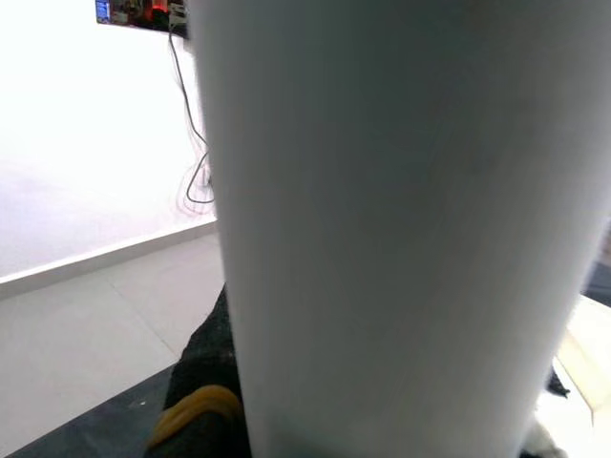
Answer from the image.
**Find the depth of pixel 561,156. Measure in inches. Use a full sentence.**
The camera is separated from pixel 561,156 by 2 inches.

**What's the camera depth reading for pixel 502,309 (inches)? Use a full sentence.**
Relative to the camera, pixel 502,309 sits at a depth of 2 inches.

**How much distance separates the camera from pixel 533,260 (inches)? Use a full sentence.**
The scene depth at pixel 533,260 is 2 inches.

